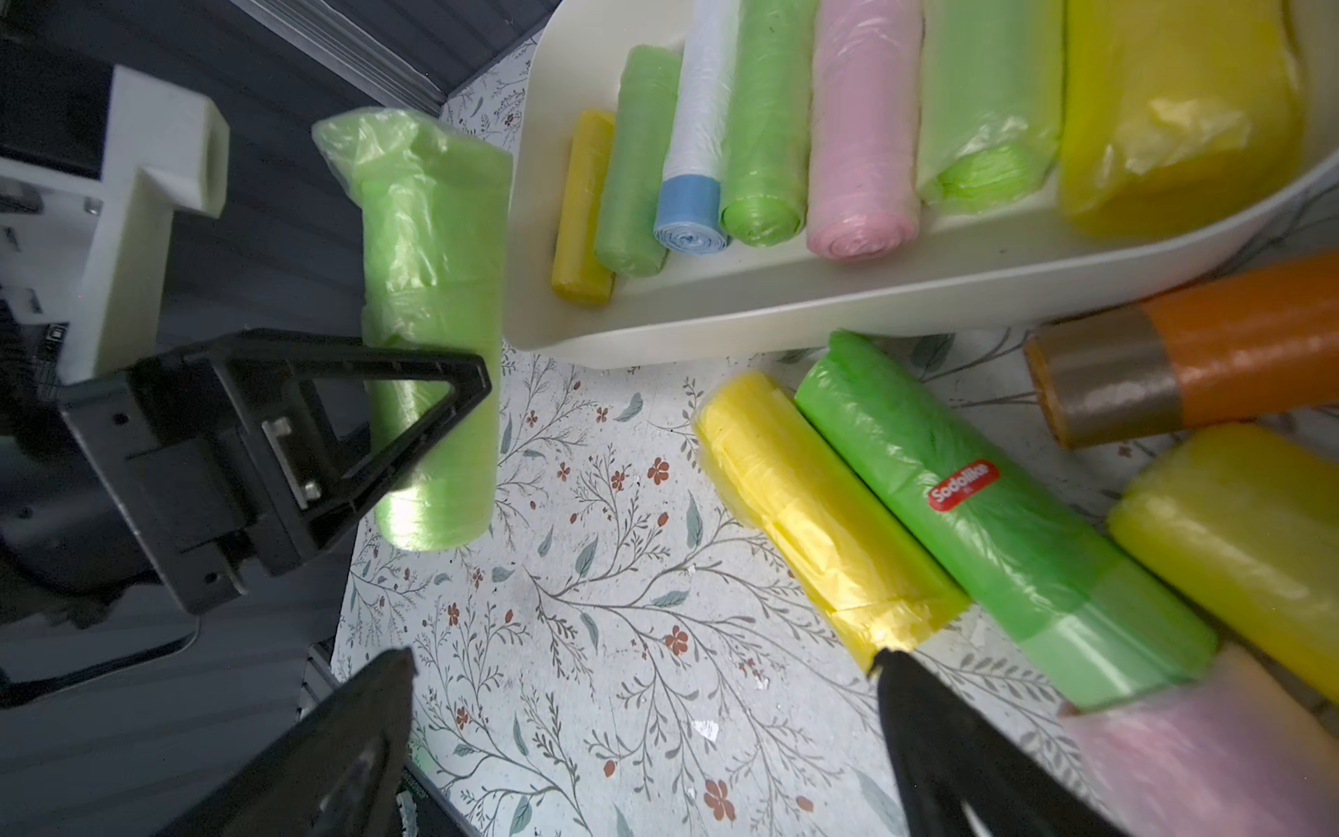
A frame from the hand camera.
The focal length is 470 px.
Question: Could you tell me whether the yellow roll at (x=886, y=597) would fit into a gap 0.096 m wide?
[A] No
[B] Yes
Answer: B

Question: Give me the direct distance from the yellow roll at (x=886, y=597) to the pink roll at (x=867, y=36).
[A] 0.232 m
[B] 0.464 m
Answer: A

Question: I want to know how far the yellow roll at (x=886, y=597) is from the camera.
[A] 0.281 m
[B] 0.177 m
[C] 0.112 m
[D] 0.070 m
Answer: B

